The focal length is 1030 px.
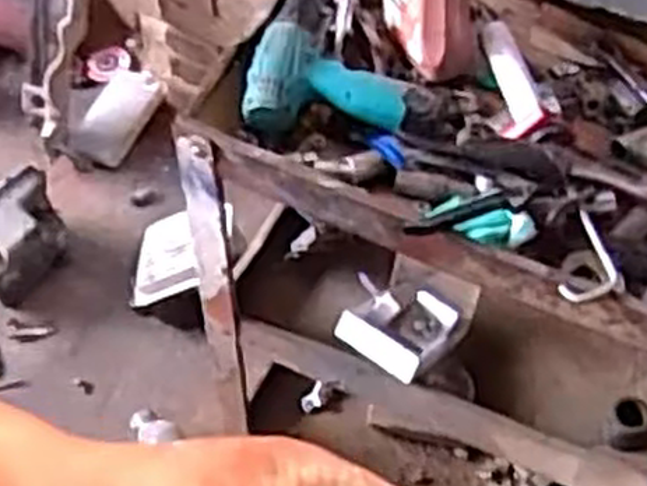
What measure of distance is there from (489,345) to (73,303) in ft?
2.640

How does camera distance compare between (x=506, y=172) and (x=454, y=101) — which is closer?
(x=506, y=172)

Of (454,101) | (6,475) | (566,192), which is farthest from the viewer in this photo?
(454,101)

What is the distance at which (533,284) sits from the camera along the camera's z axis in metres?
0.901

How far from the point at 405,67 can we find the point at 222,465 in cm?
75.9

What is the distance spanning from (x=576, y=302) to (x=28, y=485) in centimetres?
60.6

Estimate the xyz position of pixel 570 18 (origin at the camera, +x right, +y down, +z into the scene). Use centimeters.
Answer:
(26.9, -24.3, 110.5)

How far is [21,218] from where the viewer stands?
1693 mm

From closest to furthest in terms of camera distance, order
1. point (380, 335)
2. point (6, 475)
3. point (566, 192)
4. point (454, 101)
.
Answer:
1. point (6, 475)
2. point (566, 192)
3. point (454, 101)
4. point (380, 335)

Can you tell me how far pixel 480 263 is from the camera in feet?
3.009

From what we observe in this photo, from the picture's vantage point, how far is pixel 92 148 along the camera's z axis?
196.2cm

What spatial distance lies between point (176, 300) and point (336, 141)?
0.765 m

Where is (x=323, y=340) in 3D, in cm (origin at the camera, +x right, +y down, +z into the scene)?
(0.1, 11.5, 121.6)

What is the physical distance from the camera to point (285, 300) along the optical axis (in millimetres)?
1345

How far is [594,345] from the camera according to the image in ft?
3.995

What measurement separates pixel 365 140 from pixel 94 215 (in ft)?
3.307

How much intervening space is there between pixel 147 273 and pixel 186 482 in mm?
1376

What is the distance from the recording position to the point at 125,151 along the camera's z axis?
1971 millimetres

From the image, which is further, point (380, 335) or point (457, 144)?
point (380, 335)

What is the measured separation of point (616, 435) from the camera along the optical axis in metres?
1.164

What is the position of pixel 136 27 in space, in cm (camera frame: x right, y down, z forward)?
(-37.3, -43.2, 210.4)

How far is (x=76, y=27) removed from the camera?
1835 mm

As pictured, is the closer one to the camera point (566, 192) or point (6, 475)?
point (6, 475)
